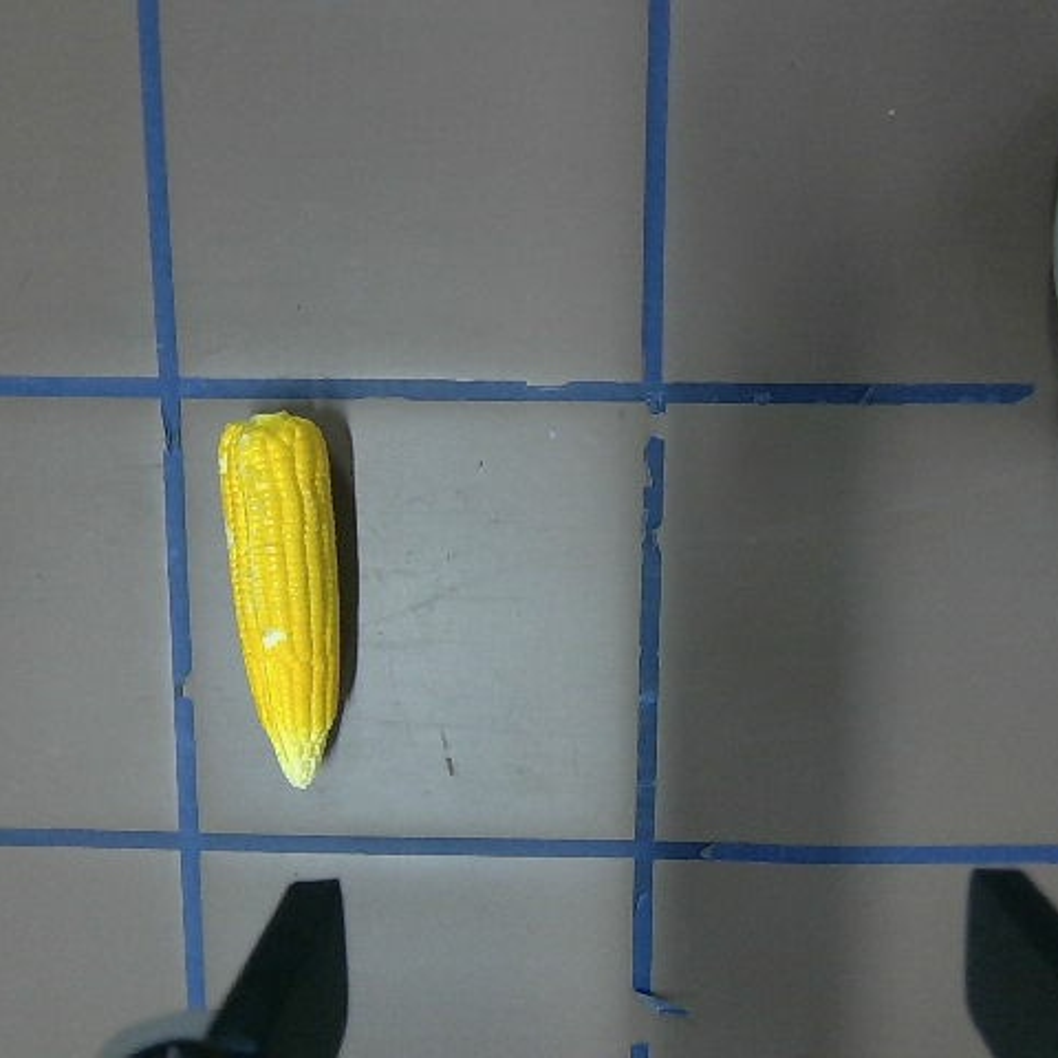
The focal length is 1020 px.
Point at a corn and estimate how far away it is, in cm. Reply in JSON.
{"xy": [283, 591], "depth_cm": 47.7}
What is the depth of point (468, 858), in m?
0.536
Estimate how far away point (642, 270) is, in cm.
48.6
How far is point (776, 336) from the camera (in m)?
0.490
